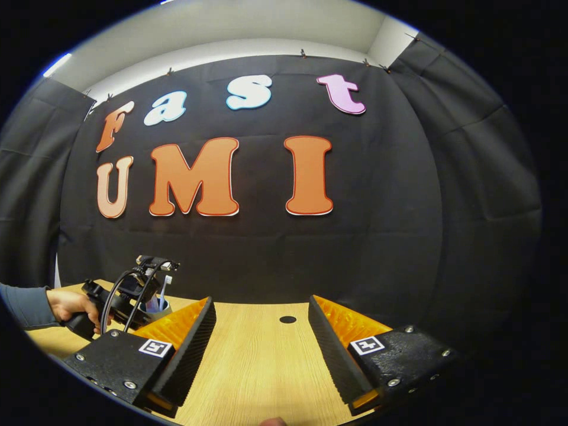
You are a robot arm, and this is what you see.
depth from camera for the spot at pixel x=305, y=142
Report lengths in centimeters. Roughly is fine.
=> About 62 cm
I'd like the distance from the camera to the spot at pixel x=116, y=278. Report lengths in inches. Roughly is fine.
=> About 23 in
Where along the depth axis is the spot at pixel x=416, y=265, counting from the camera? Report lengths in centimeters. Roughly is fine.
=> About 59 cm
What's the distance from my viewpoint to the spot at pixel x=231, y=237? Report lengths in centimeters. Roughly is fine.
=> About 61 cm
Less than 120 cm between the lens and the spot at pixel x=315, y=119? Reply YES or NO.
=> YES
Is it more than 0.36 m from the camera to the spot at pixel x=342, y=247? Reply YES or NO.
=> YES
